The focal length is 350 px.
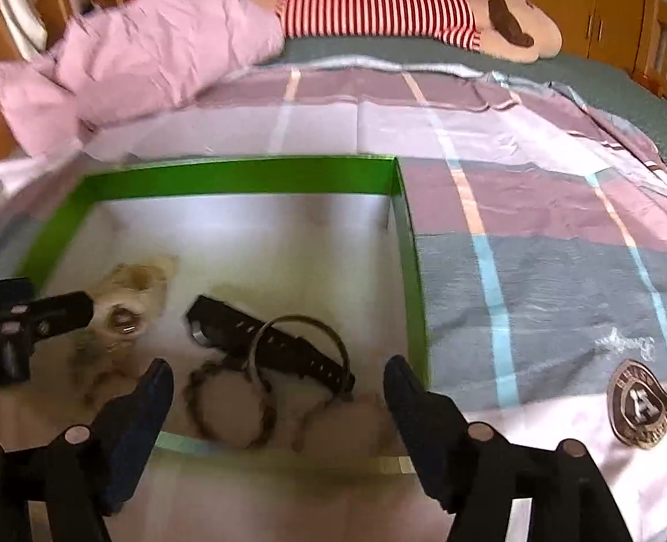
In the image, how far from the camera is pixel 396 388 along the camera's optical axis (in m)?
0.107

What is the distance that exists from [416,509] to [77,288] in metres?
0.314

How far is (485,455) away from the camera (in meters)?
0.071

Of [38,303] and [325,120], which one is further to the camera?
[325,120]

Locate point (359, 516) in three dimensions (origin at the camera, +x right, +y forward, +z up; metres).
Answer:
(0.019, 0.161, -0.134)

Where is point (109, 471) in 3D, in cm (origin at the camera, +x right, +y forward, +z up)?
(-4.8, 5.8, -4.6)

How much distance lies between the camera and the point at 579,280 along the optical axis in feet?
0.854

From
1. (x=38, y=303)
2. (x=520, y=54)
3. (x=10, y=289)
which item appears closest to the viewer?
(x=38, y=303)

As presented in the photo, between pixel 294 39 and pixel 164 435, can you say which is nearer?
pixel 164 435

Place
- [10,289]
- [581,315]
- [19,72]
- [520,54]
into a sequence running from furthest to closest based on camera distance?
[520,54]
[19,72]
[581,315]
[10,289]

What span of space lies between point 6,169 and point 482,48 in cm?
101.1

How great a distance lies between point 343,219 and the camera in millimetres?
288

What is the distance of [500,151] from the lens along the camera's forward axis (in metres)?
0.389

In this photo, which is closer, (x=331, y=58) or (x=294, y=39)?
(x=331, y=58)

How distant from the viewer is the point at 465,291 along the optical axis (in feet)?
0.847

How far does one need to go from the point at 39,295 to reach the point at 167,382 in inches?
8.12

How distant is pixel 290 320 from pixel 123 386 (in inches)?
5.03

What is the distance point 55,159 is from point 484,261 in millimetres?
543

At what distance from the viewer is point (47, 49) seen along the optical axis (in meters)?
0.448

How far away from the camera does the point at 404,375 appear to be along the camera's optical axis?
106 millimetres

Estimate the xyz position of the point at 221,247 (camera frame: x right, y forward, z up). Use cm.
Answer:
(-9.5, 28.9, 2.0)

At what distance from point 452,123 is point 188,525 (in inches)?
19.96

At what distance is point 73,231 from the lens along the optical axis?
0.807 feet
